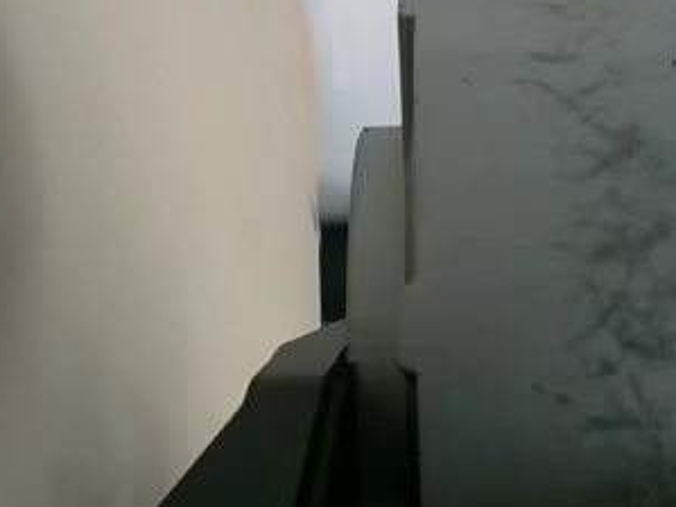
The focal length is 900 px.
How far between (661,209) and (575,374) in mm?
17

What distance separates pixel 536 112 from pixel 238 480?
0.042 meters

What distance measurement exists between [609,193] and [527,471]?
0.025 m

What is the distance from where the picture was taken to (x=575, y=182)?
76mm

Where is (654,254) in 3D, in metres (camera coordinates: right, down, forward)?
(0.026, 0.000, 0.071)

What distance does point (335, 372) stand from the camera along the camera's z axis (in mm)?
83

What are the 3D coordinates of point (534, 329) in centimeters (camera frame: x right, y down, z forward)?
(1.6, 0.6, 7.0)

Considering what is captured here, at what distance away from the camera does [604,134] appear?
0.078 m

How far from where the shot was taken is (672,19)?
0.090m

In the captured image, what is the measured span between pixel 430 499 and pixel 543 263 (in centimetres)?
2.1

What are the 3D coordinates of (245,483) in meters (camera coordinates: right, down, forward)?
(-0.007, 0.017, 0.069)

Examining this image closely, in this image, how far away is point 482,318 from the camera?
7.1 centimetres

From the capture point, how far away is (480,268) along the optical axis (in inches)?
2.85

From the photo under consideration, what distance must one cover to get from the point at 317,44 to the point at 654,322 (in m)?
0.630

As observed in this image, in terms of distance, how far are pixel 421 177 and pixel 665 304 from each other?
2.4cm

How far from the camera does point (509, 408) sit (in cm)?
6.8

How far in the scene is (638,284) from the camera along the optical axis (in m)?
0.070

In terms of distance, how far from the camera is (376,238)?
0.087 meters
